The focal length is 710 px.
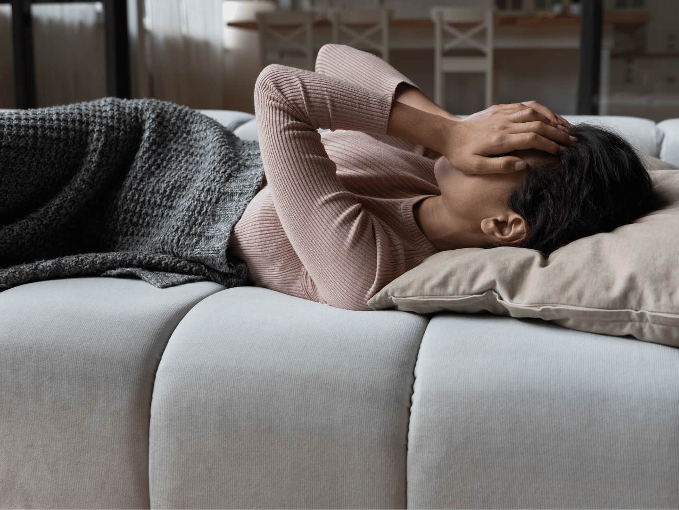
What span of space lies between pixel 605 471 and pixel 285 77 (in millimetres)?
785

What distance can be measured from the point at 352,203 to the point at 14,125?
2.19 ft

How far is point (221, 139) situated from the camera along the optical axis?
1433mm

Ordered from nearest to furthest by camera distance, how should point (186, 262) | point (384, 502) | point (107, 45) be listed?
point (384, 502) → point (186, 262) → point (107, 45)

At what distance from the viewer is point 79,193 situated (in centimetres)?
136

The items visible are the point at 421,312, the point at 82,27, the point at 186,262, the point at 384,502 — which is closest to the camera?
the point at 384,502

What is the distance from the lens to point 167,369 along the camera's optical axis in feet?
3.29

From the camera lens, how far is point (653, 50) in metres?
3.66

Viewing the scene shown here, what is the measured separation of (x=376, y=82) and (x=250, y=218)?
0.36 m

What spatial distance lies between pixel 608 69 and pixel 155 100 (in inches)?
119

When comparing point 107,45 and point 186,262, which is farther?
point 107,45

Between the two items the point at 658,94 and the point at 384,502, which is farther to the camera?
the point at 658,94

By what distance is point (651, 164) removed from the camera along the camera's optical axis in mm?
1425

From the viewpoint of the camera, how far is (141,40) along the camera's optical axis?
463cm

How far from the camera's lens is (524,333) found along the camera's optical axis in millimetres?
969

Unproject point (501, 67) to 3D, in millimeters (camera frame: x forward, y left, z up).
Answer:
(5724, -1325, 1530)

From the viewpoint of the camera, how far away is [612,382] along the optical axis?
861mm

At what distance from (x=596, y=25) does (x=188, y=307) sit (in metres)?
2.44

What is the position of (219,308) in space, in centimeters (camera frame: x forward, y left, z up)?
(109, 18, -8)

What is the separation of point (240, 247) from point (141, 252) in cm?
18

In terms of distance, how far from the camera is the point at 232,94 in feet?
18.8

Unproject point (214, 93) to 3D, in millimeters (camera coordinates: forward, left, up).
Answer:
(5464, 949, 1233)

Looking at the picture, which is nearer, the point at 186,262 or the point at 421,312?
the point at 421,312
